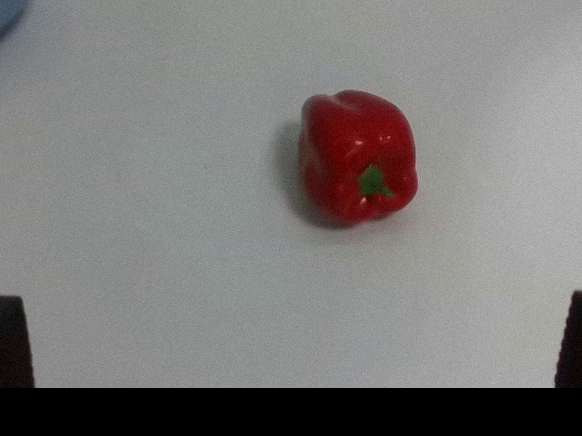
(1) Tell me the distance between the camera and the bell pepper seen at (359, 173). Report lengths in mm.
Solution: 425 mm
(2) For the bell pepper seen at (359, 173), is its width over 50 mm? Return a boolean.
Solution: true
